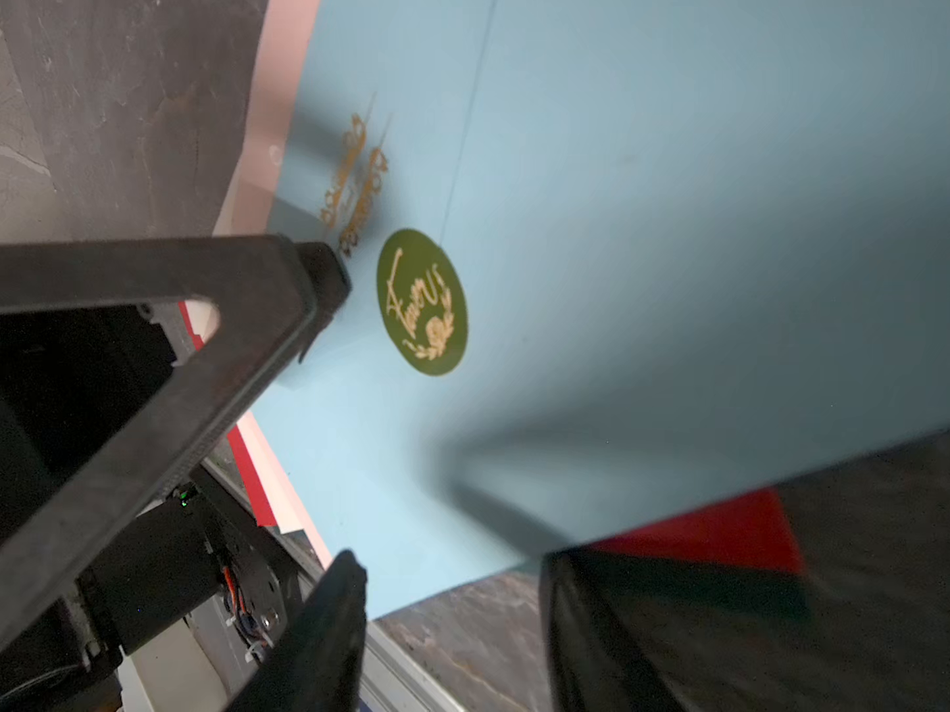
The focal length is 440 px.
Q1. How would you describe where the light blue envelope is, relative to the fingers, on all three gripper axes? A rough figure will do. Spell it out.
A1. right one inch, up three inches, back zero inches

